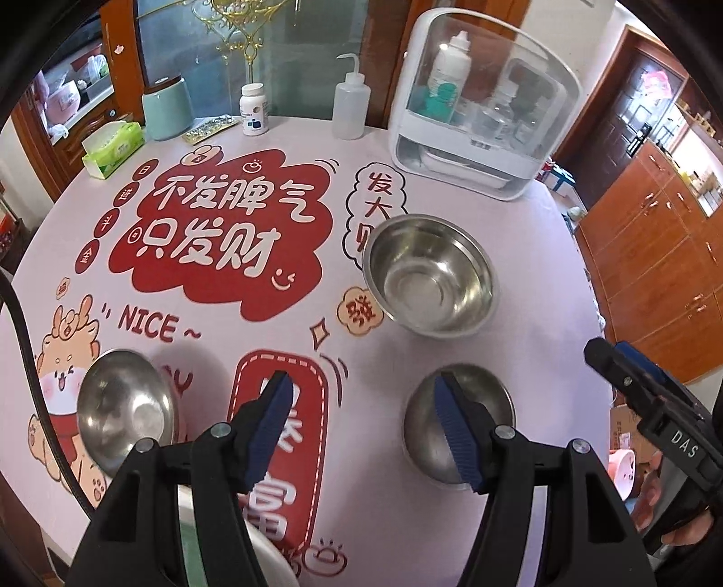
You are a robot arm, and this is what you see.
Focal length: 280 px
From where this photo was taken, how far away is point (501, 151)? (in centimetres) A rough figure will do.
Answer:
33cm
From where this photo was taken, how far away is point (534, 148)? (in centimetres) A rough figure will do.
Answer:
32cm
From where this photo was taken, how far away is point (376, 323)? (in centimetres) A rough figure will do.
Answer:
30cm
From where this photo was taken, how far away is point (449, 493)? (in centimetres) A rough figure will do.
Answer:
23cm
From where this photo was taken, how far away is point (339, 384)? (in centimetres) A rough figure will do.
Answer:
26cm
From where this photo was taken, how far away is point (551, 168)? (in centimetres) A rough figure will do.
Answer:
175cm
Tell me how far it is between point (449, 493) and point (376, 323). (in centimetres) A rough figure will do.
Answer:
20cm
distance from camera to point (317, 160)? (in centimetres) A rough figure will do.
Answer:
41cm
